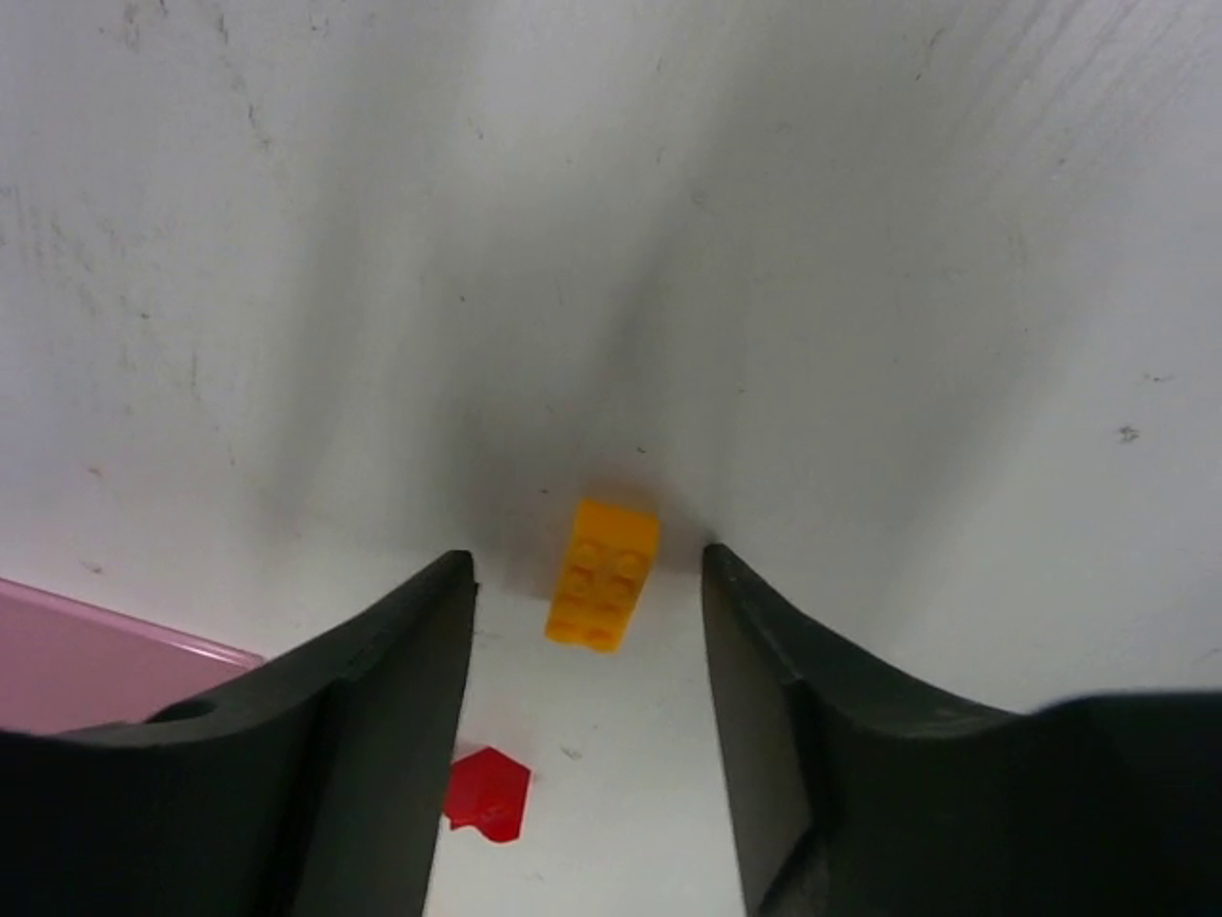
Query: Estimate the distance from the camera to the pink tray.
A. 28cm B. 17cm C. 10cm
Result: B
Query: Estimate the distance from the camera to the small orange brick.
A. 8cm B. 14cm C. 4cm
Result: B
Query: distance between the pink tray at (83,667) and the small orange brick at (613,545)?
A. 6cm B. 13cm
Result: B
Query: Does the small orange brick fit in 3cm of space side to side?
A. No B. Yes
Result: B
